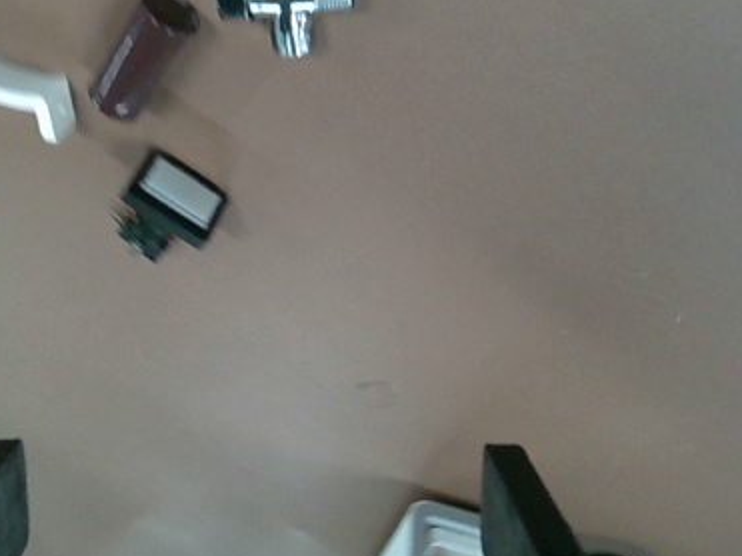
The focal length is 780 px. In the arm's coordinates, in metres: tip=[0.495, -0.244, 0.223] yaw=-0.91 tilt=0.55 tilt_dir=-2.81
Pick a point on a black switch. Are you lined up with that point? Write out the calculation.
Black switch: at (177, 203)
Going straight down, the gripper lands at: (374, 41)
Offset right in the picture ≈ -0.096 m
Offset up in the picture ≈ -0.085 m
Picture right, in the arm's axes = (cos(yaw), sin(yaw)) = (cos(-0.91), sin(-0.91)) = (0.614, -0.790)
Picture up, in the arm's axes = (-sin(yaw), cos(yaw)) = (0.790, 0.614)
Move = offset right × picture right + offset up × picture up = -0.096 × (0.614, -0.790) + (-0.085) × (0.790, 0.614) = (-0.126, 0.024) m
Target = tip + move = (0.495, -0.244) + (-0.126, 0.024) = (0.369, -0.220) m
Length of the move = √((-0.126)² + 0.024²) = 0.128 m
Lined up (within 0.02 m)? 0.128 ≥ 0.02, so no
